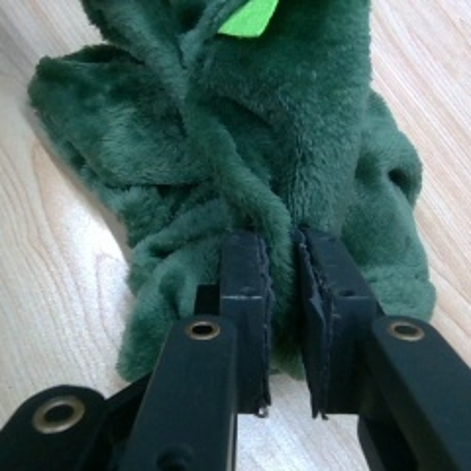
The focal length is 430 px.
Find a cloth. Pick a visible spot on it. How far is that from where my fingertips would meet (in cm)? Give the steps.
Where the fingertips would meet: pixel (274, 260), depth ≈ 11.2 cm
Cloth: pixel (238, 148), depth ≈ 10.9 cm
Forward = object depth - fingertip depth = 10.9 - 11.2 = -0.3 cm
Right of the fingertips ≈ -0.9 cm
Down from the fingertips ≈ -2.9 cm
Straight-line distance = sqrt(forward^2 + right^2 + down^2) = sqrt((-0.3)^2 + (-0.9)^2 + (-2.9)^2) = 3.1 cm
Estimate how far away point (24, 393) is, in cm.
13.7
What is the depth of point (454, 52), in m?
0.27
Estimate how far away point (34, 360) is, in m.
0.14
